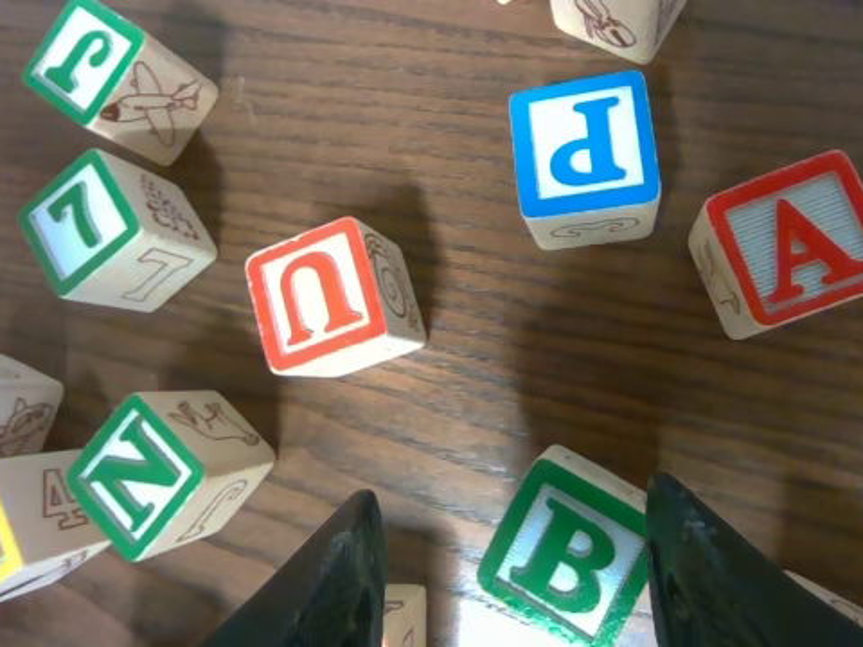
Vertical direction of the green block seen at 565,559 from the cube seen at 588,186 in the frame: down
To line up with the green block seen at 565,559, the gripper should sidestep right.
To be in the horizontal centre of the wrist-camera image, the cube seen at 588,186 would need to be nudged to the left.
